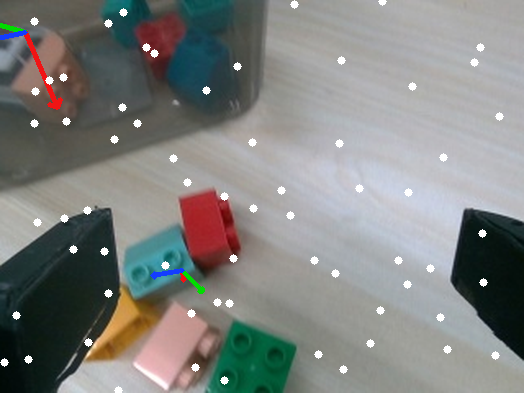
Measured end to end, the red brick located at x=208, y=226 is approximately 4cm.
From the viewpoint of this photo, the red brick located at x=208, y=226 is 17cm away.
